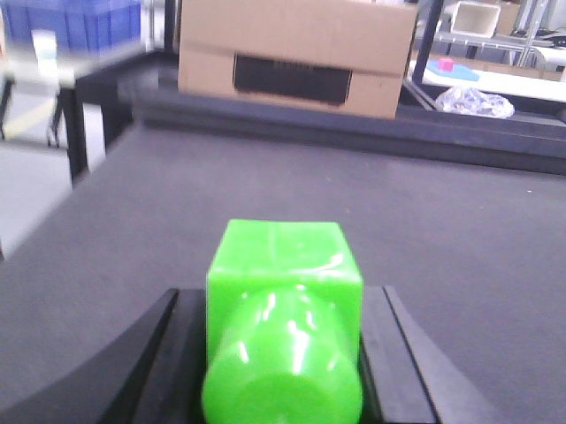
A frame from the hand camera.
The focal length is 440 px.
Input: How much extra depth does pixel (x=247, y=213) have over pixel (x=312, y=305)? Use centimeters. No need to be exact. Just the number.
Output: 56
Input: Tell me how far into the scene pixel (x=88, y=80) sits, measured from the camera. Use centimeters. No need to be exact. Just the number.
Output: 125
Input: Can you tell how far pixel (x=383, y=406) is from the camera? Use centimeters. No need to be exact. Just the number.
Output: 7
Input: which one closer to camera, pixel (x=179, y=349) or pixel (x=95, y=183)?
Output: pixel (x=179, y=349)
Input: Where along the depth axis is pixel (x=500, y=196), counting from the camera? Use centimeters. No need to be exact. Just the number.
Output: 81
Input: What's the as-the-crow-flies distance from pixel (x=312, y=305) to pixel (x=500, y=196)? Use centimeters. No need to be exact. Just the number.
Output: 83
